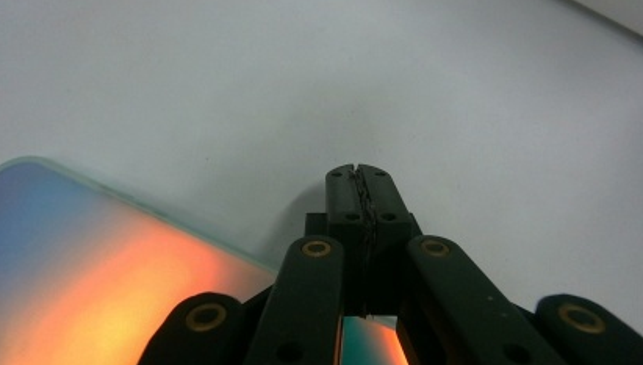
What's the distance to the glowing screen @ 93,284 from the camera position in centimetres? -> 9.9 cm
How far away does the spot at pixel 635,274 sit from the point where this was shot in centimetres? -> 10.7 cm
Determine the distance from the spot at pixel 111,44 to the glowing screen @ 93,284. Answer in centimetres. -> 9.4 cm
